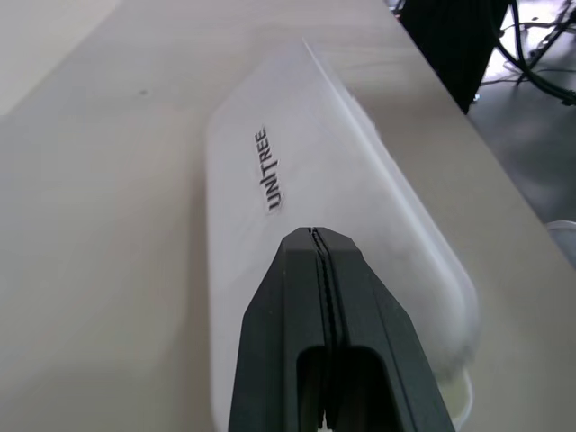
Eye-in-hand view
**So which is further, the point at column 180, row 254 or the point at column 412, row 274?**
the point at column 180, row 254

**the depth at the point at column 574, row 285, in centimeters? Roughly is fine. Don't use digits.**
seventeen centimetres

**I'd like the distance from the camera to the point at column 347, row 148. In centimeters, please. Roughly is fine. Don't use digits.**
twelve centimetres

**In terms of depth, which comes first from the camera: the point at column 282, row 180 or the point at column 422, row 270?**
the point at column 422, row 270

**The point at column 273, row 143 closer than 30 centimetres to the lens? Write 1 for yes and 0 for no.**
1

**Distance of the point at column 347, row 148 relative to the point at column 282, row 180, in centimeters? Roughly is fine. Don't use digits.**
three centimetres

